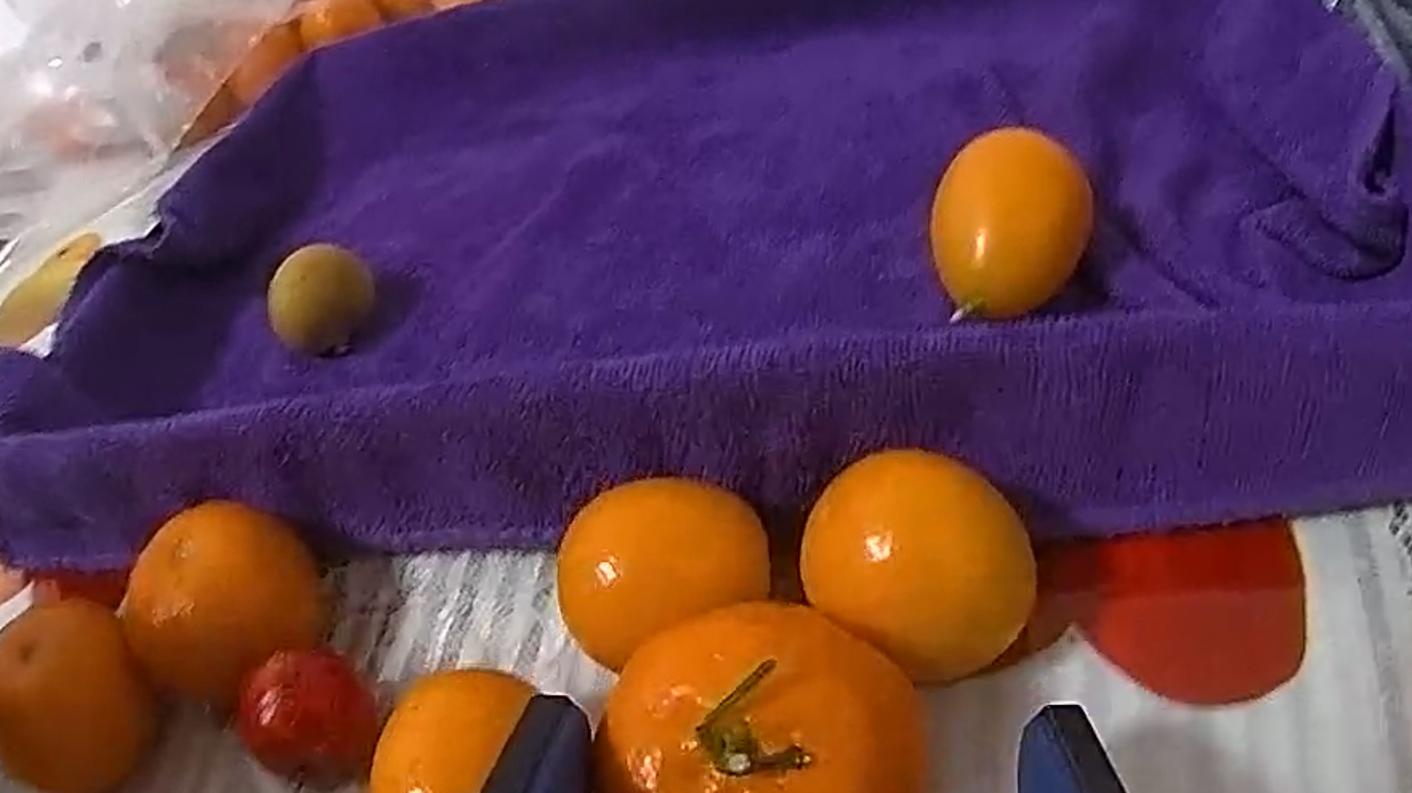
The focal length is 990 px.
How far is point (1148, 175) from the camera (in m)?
0.212
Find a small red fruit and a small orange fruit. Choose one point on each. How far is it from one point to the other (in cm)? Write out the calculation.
Small red fruit: at (302, 716), depth ≈ 14.1 cm
Small orange fruit: at (915, 550), depth ≈ 13.2 cm
Offset in the image plane ≈ 10.0 cm
Depth offset = 14.1 − 13.2 = 0.9 cm
Distance = √(offset in the image plane² + depth offset²) = √(10.0² + 0.9²) = 10.0 cm
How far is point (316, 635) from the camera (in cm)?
16.3
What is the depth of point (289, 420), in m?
0.160
